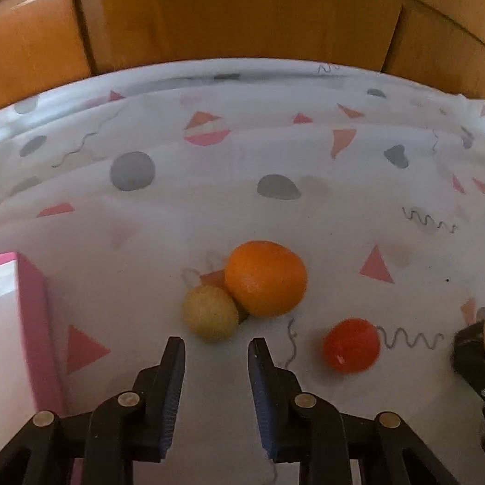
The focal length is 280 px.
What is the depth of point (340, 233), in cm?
17.3
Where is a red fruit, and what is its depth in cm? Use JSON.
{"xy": [351, 344], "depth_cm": 11.9}
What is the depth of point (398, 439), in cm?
5.3
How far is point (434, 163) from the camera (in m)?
0.214
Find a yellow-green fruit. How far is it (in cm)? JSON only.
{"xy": [209, 313], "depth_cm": 12.7}
